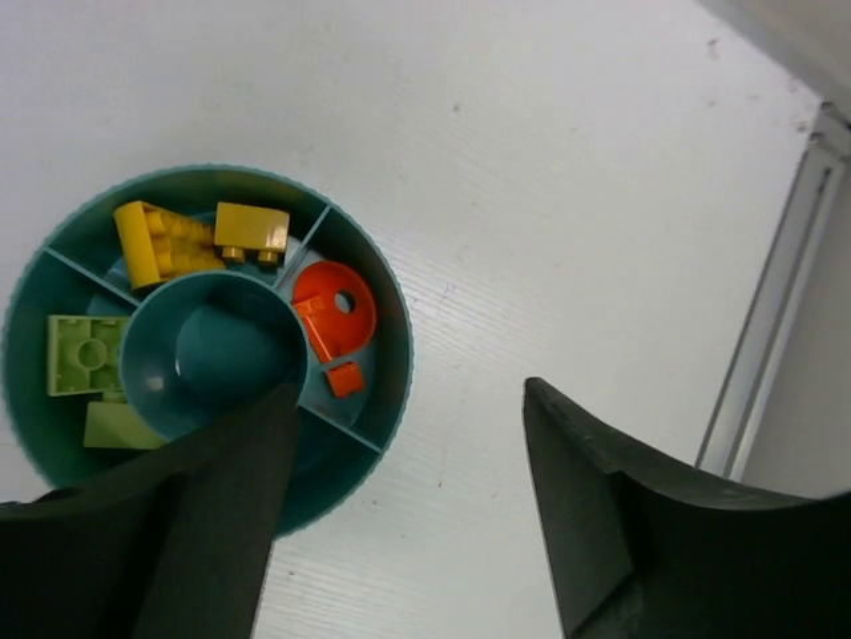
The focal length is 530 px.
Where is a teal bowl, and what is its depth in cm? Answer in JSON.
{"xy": [214, 338], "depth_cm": 26.0}
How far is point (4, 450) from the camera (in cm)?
25.8
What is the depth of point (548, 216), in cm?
34.4
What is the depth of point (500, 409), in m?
0.334
